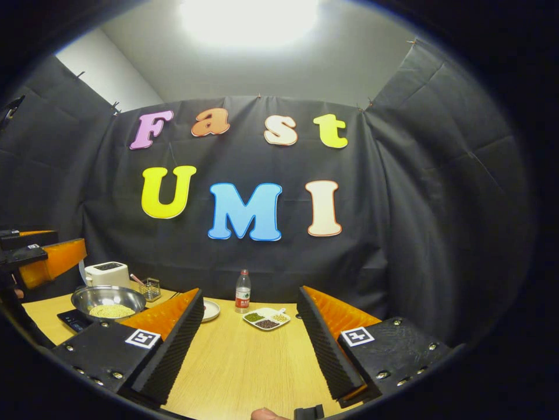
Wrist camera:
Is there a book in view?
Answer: No
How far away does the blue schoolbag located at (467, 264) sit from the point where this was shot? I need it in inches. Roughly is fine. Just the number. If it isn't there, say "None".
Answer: None
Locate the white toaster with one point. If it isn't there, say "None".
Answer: (107, 273)
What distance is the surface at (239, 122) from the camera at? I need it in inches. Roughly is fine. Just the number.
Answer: 40
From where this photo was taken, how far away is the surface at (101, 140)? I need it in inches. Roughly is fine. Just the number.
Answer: 29
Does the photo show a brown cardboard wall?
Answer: No
